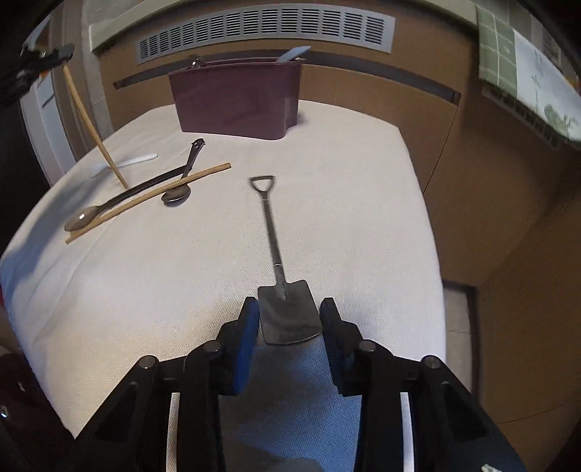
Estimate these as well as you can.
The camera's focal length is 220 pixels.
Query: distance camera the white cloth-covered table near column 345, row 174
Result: Approximately 21.7 cm
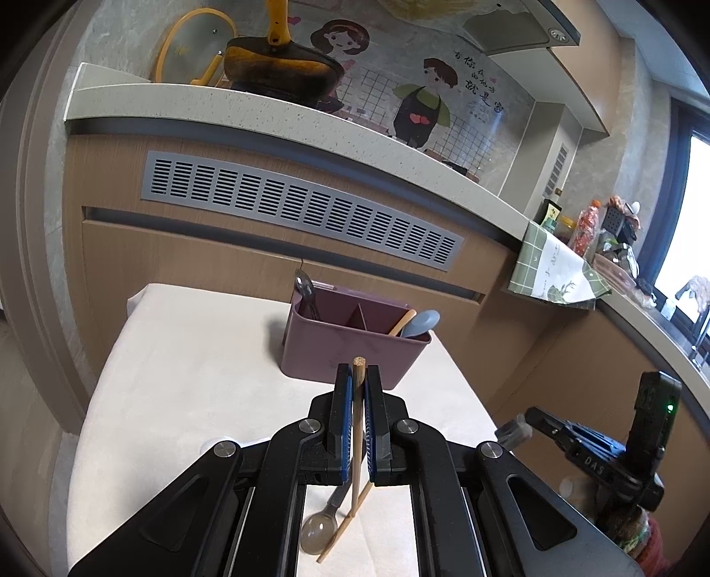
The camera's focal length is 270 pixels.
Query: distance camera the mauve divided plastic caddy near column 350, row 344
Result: Approximately 32.8 cm
